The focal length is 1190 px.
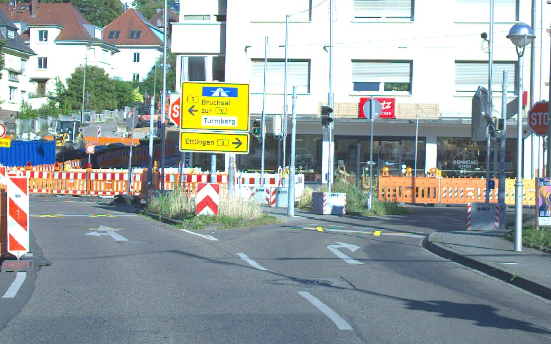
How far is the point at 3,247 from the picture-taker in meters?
16.6

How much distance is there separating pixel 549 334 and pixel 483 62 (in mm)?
38317

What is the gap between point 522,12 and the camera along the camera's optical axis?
48001 millimetres

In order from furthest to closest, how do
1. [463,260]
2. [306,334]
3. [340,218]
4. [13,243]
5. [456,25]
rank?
[456,25] > [340,218] > [463,260] > [13,243] > [306,334]

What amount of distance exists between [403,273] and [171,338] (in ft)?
22.5

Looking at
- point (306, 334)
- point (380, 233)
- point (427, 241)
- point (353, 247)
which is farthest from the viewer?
point (380, 233)

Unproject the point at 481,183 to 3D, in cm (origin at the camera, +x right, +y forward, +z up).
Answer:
(728, 4217, -40)

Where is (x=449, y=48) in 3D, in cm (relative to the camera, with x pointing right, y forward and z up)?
(704, 4829, 499)

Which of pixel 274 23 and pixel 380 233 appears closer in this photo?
pixel 380 233

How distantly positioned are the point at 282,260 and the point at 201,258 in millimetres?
1286

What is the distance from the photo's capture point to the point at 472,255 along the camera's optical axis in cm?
1888

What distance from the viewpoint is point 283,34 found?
4947cm

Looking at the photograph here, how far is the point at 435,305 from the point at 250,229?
44.7ft

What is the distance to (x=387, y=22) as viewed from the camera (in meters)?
48.7

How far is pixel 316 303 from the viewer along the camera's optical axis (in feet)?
42.1

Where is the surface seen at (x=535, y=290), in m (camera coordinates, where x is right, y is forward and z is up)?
(3.23, 14.77, -1.46)

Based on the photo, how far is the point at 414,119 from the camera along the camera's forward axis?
47.1 metres

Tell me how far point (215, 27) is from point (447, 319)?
1571 inches

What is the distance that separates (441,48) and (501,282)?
110 feet

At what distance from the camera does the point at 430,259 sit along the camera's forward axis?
64.2 feet

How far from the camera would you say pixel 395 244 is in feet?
74.6

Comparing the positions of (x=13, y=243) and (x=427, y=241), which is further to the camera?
(x=427, y=241)

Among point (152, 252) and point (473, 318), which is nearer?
point (473, 318)
